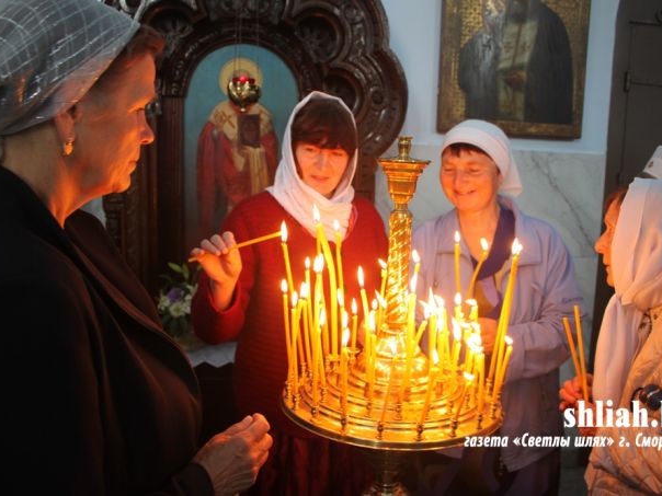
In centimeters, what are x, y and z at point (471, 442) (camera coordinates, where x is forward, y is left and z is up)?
(144, -36, -50)

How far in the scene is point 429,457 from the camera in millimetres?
2508

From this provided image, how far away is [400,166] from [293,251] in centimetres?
86

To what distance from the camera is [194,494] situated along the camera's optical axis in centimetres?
109

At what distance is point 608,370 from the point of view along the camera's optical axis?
1.70 meters

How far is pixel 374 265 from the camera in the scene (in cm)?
217

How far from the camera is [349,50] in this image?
2.96 meters

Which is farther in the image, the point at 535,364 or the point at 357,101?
the point at 357,101

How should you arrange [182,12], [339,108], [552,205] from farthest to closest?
[552,205] > [182,12] > [339,108]

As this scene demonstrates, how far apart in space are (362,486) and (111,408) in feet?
4.57

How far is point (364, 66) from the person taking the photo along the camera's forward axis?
9.73 feet

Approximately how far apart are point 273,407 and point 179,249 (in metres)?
1.44

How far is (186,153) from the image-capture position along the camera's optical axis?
3.15 m

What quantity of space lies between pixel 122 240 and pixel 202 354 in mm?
741

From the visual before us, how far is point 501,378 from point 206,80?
247 cm

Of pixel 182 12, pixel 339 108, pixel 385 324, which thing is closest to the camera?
pixel 385 324

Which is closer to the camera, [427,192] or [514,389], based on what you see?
[514,389]

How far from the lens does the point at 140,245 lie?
3105 mm

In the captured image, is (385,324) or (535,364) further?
(535,364)

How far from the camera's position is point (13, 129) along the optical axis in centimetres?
96

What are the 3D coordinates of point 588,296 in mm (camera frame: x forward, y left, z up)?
(3663, -1681, -315)

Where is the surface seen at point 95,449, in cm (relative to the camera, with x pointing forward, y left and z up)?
(90, 37, -32)

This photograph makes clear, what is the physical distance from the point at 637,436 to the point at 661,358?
8.3 inches
